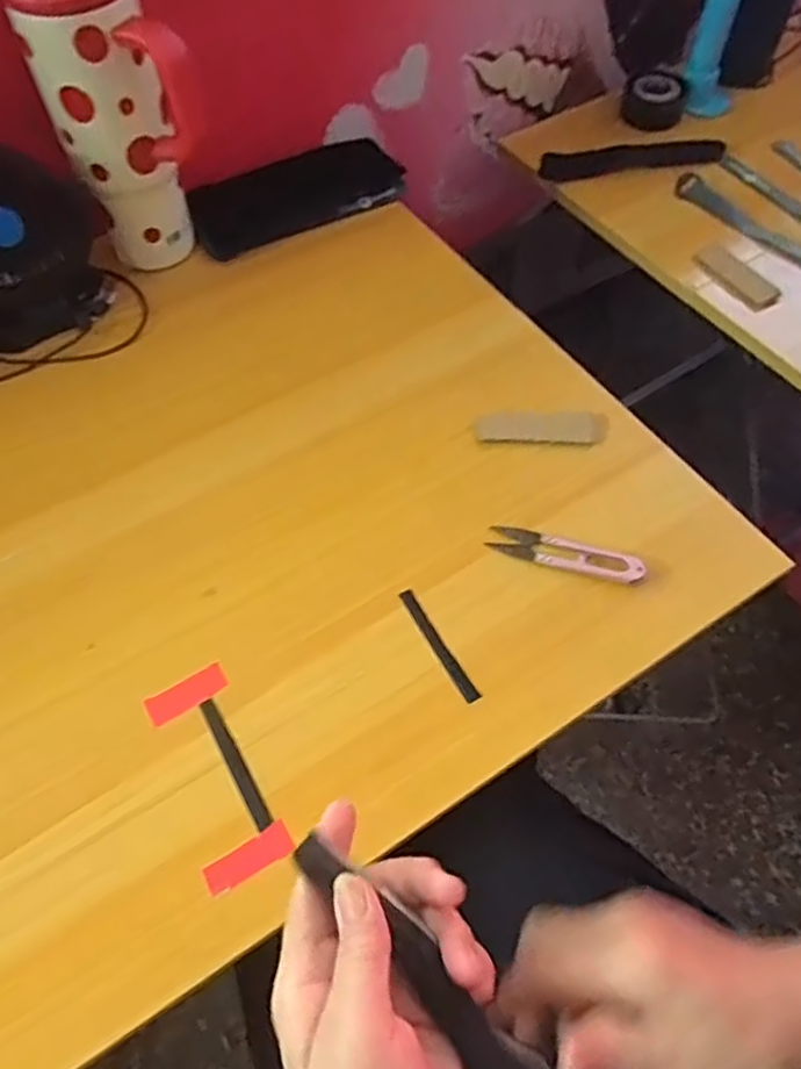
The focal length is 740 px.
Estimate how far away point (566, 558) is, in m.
0.481
